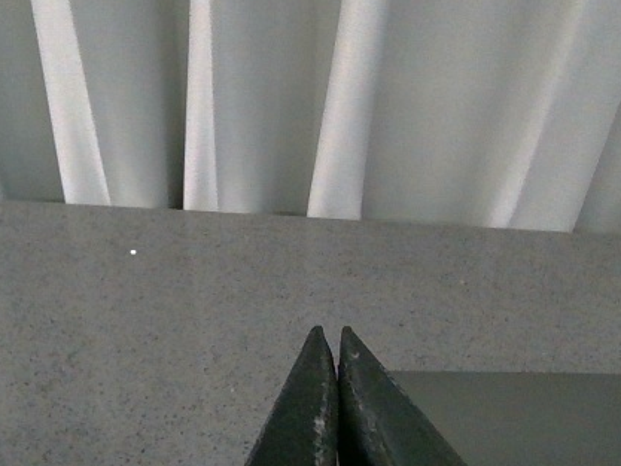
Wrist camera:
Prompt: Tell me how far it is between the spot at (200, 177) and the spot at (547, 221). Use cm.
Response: Approx. 36.9 cm

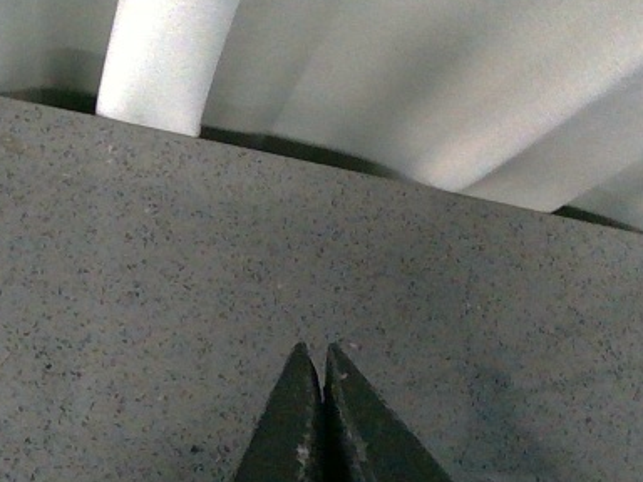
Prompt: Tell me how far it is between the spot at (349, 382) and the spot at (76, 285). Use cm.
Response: Approx. 24.1 cm

